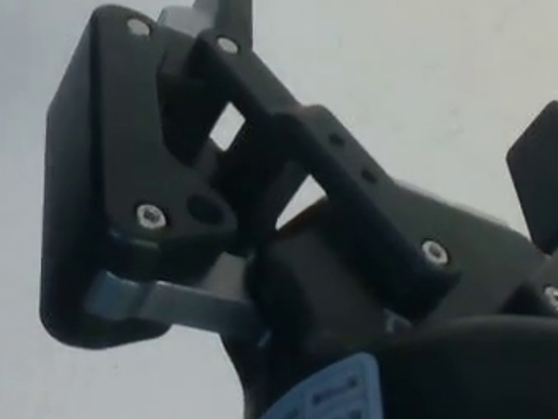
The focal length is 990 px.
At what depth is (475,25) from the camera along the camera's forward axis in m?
0.441

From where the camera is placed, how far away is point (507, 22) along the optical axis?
442 mm

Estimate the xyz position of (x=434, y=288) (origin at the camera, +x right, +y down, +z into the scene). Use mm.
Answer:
(22, 11, 142)

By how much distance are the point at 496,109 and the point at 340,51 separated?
0.087m

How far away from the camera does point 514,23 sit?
0.443m

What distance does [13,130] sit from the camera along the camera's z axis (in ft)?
1.486

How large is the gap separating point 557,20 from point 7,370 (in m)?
0.355

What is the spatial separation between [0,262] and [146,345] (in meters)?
0.104

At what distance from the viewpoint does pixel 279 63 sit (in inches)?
17.43

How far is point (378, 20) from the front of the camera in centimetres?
43.3

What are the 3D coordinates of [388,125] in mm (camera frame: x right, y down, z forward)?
(52, -40, 476)

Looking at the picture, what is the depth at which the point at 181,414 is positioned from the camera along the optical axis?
626 millimetres

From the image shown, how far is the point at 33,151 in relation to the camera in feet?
1.521

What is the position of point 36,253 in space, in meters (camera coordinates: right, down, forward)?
(-0.124, 0.023, 0.512)

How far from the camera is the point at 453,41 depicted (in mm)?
446
